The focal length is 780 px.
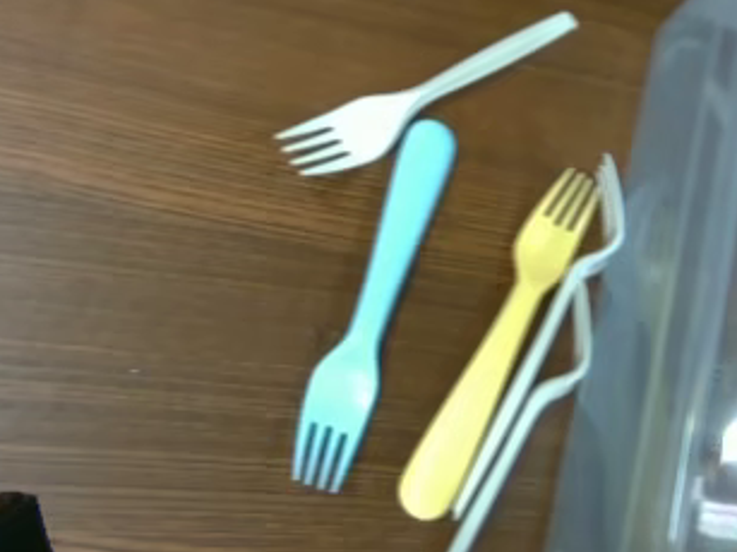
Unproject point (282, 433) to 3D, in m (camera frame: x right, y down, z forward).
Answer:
(-0.032, 0.058, 0.295)

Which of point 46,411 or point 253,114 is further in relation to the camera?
point 253,114

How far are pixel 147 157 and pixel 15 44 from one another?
2.63 inches

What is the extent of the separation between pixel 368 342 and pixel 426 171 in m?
0.076

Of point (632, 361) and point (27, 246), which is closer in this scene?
point (27, 246)

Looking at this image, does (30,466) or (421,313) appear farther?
(421,313)

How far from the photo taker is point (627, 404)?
1.076 ft

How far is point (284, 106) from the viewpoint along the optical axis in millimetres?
325

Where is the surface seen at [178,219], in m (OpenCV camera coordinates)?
(-0.072, -0.022, 0.306)

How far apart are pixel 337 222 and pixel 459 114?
7.6 cm

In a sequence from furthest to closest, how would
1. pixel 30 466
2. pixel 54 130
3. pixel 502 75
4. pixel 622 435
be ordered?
pixel 502 75
pixel 622 435
pixel 54 130
pixel 30 466

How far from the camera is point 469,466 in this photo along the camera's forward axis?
303 mm

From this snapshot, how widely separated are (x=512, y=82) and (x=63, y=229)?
200 millimetres

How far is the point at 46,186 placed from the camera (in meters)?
0.298

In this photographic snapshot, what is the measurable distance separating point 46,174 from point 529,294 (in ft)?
0.639

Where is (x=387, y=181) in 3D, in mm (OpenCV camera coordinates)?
(9, -40, 327)

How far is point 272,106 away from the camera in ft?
1.064

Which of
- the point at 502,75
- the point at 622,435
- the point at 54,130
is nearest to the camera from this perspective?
the point at 54,130

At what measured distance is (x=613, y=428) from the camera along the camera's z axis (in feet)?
1.063

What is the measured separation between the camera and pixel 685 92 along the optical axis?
0.376 meters

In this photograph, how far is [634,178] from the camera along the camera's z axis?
0.354 metres

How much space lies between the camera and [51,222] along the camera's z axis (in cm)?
29.6

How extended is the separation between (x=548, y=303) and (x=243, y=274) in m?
0.128
